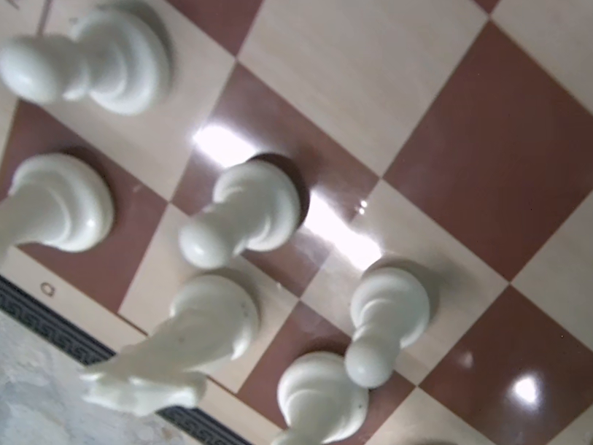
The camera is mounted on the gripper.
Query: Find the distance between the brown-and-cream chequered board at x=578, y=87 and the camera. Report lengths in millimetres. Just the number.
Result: 75
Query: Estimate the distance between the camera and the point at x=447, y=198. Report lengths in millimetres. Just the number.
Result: 88
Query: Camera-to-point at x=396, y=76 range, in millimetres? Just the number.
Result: 85
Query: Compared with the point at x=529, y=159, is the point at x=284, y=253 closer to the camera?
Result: No.
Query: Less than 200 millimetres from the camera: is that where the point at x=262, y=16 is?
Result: Yes.
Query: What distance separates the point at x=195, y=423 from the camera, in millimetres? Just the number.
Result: 127
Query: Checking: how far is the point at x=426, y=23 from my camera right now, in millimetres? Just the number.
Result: 81
